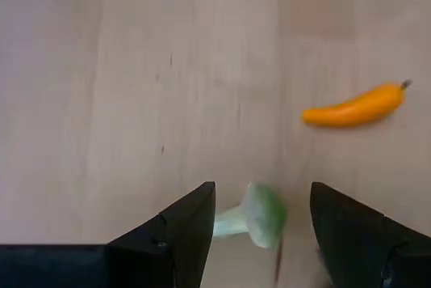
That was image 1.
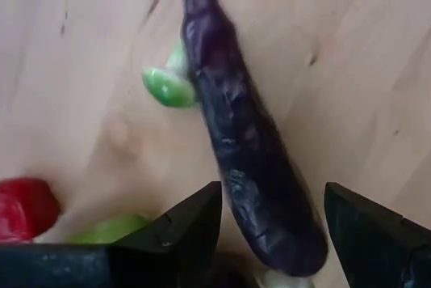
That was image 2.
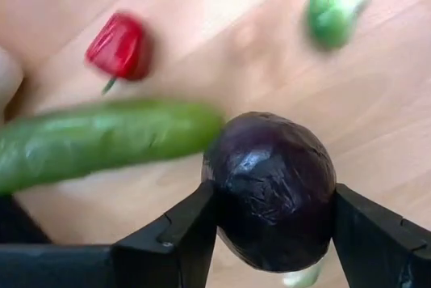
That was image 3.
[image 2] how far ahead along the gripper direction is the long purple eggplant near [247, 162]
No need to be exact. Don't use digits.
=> Seventeen millimetres
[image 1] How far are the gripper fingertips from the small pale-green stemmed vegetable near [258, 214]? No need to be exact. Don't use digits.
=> Ten millimetres
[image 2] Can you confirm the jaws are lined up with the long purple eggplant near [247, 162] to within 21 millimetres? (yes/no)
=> Yes
